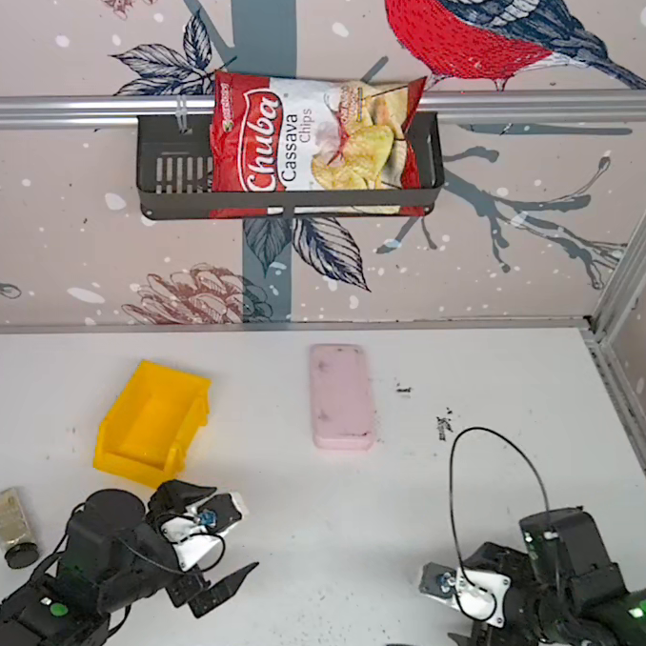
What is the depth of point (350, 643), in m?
0.879
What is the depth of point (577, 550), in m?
0.628
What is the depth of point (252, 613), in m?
0.903
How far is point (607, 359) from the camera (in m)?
1.241
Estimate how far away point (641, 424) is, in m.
1.158
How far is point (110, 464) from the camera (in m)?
1.015
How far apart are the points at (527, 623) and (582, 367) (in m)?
0.647
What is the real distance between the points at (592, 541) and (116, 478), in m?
0.634
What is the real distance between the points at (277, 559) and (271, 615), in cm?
9.0
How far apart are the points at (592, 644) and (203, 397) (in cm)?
62.8
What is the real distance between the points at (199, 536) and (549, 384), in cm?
75.2
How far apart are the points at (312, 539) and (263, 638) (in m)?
0.158
